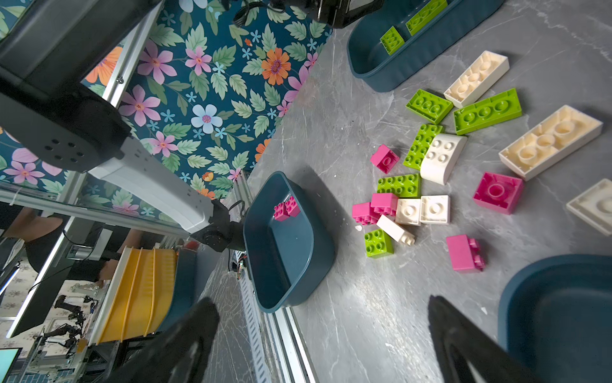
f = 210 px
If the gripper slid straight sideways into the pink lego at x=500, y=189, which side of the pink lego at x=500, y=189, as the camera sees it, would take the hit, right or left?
left
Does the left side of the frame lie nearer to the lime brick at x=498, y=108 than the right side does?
no
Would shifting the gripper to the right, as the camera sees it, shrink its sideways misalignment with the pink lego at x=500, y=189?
yes
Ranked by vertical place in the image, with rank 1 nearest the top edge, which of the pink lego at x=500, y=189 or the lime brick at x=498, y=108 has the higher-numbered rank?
the pink lego
